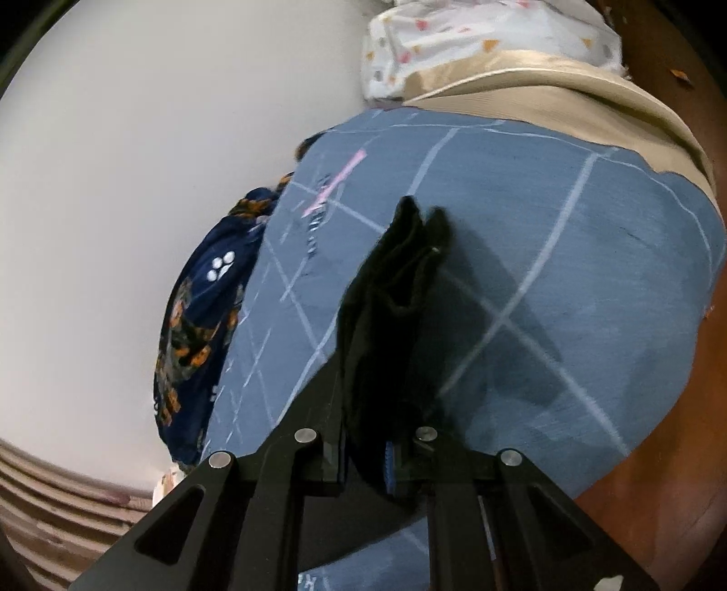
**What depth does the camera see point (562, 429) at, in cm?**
Somewhere near 9.1 centimeters.

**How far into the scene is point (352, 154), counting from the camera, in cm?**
Its depth is about 31.6 centimeters.

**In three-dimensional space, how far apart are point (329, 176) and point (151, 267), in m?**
Estimated: 0.511 meters.

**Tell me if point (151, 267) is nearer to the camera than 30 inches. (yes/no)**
yes

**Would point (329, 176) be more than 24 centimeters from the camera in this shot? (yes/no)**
yes

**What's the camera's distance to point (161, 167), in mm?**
About 446 millimeters.

